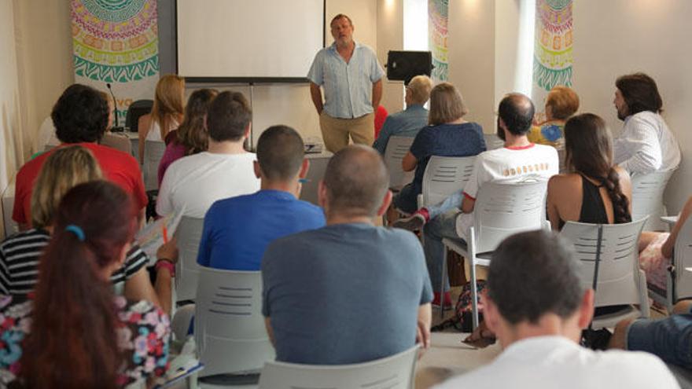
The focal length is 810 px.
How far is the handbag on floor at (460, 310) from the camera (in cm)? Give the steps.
Opposite edges: (483, 280), (444, 331)
Physical size ≈ 36.2 cm
Apparent size = √((483 − 444)² + (331 − 280)²) = 64 px
Depth = focal length × physical size ÷ apparent size = 810 × 36.2 ÷ 64 = 458.2 cm
